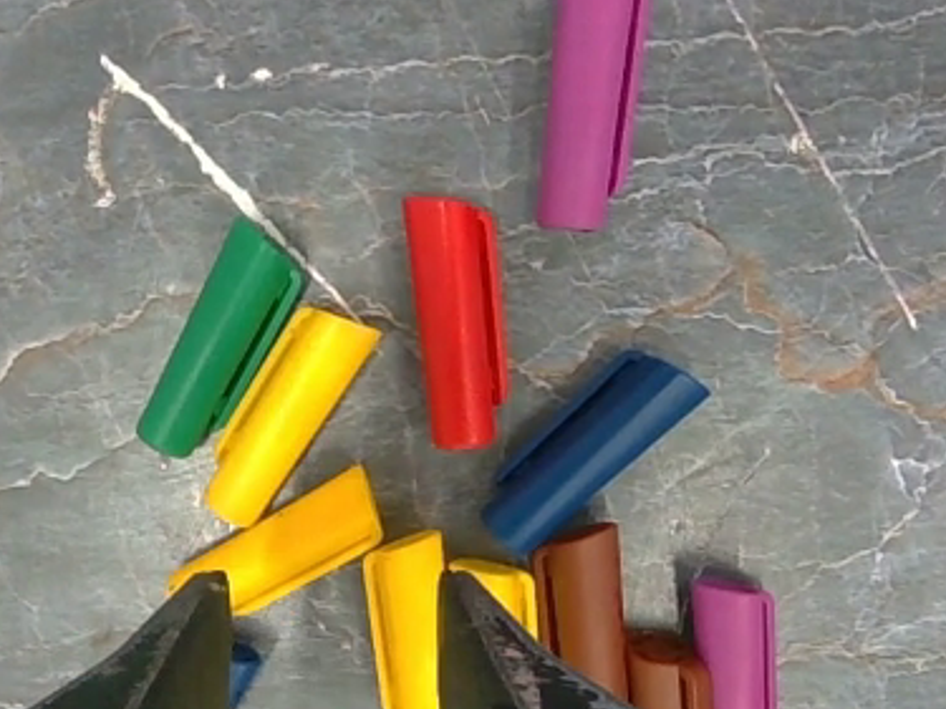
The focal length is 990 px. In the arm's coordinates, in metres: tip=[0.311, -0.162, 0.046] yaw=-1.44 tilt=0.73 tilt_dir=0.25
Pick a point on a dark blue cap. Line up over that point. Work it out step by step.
Dark blue cap: at (642, 394)
Where the gripper would land: (345, 558)
Error right in the image ≈ 0.048 m
Error up in the image ≈ 0.029 m
Image right, in the arm's axes = (cos(yaw), sin(yaw)) = (cos(-1.44), sin(-1.44)) = (0.130, -0.991)
Image up, in the arm's axes = (-sin(yaw), cos(yaw)) = (0.991, 0.130)
Move = error right * image right + error up * image up = 0.048 * (0.130, -0.991) + 0.029 * (0.991, 0.130) = (0.035, -0.044) m
Target = tip + move = (0.311, -0.162) + (0.035, -0.044) = (0.346, -0.206) m
Distance to move = sqrt(0.035^2 + (-0.044)^2) = 0.056 m
Lined up before moving (within 0.02 m)? 0.056 >= 0.02, so no
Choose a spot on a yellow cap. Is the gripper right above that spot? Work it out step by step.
Yellow cap: at (321, 349)
Where the gripper would land: (345, 558)
Error right in the image ≈ -0.004 m
Error up in the image ≈ 0.036 m
Image right, in the arm's axes = (cos(yaw), sin(yaw)) = (cos(-1.44), sin(-1.44)) = (0.130, -0.991)
Image up, in the arm's axes = (-sin(yaw), cos(yaw)) = (0.991, 0.130)
Move = error right * image right + error up * image up = -0.004 * (0.130, -0.991) + 0.036 * (0.991, 0.130) = (0.035, 0.009) m
Target = tip + move = (0.311, -0.162) + (0.035, 0.009) = (0.346, -0.153) m
Distance to move = sqrt(0.035^2 + 0.009^2) = 0.036 m
Lined up (within 0.02 m)? 0.036 >= 0.02, so no
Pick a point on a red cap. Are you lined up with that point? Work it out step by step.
Red cap: at (450, 235)
Where the gripper would land: (345, 558)
Error right in the image ≈ 0.017 m
Error up in the image ≈ 0.054 m
Image right, in the arm's axes = (cos(yaw), sin(yaw)) = (cos(-1.44), sin(-1.44)) = (0.130, -0.991)
Image up, in the arm's axes = (-sin(yaw), cos(yaw)) = (0.991, 0.130)
Move = error right * image right + error up * image up = 0.017 * (0.130, -0.991) + 0.054 * (0.991, 0.130) = (0.056, -0.010) m
Target = tip + move = (0.311, -0.162) + (0.056, -0.010) = (0.367, -0.172) m
Distance to move = sqrt(0.056^2 + (-0.010)^2) = 0.057 m
Lined up (within 0.02 m)? 0.057 >= 0.02, so no
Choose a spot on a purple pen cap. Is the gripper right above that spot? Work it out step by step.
Purple pen cap: at (601, 3)
Where the gripper would land: (345, 558)
Error right in the image ≈ 0.040 m
Error up in the image ≈ 0.088 m
Image right, in the arm's axes = (cos(yaw), sin(yaw)) = (cos(-1.44), sin(-1.44)) = (0.130, -0.991)
Image up, in the arm's axes = (-sin(yaw), cos(yaw)) = (0.991, 0.130)
Move = error right * image right + error up * image up = 0.040 * (0.130, -0.991) + 0.088 * (0.991, 0.130) = (0.092, -0.028) m
Target = tip + move = (0.311, -0.162) + (0.092, -0.028) = (0.403, -0.190) m
Distance to move = sqrt(0.092^2 + (-0.028)^2) = 0.096 m
Lined up (within 0.02 m)? 0.096 >= 0.02, so no
